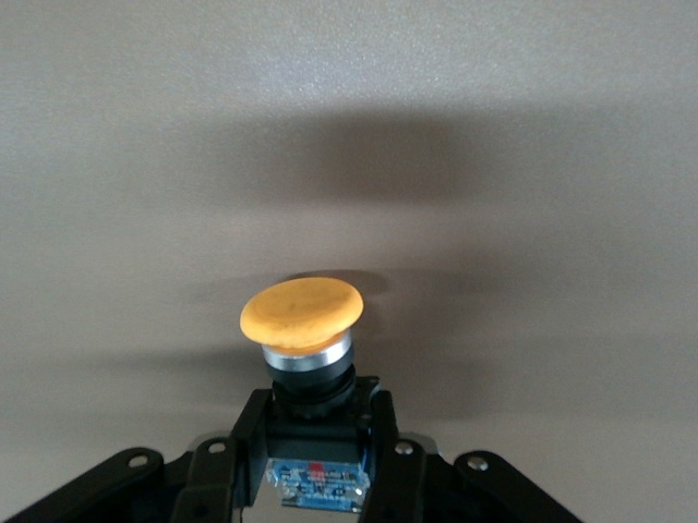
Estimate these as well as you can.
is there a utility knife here no
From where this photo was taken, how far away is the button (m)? 0.125 m
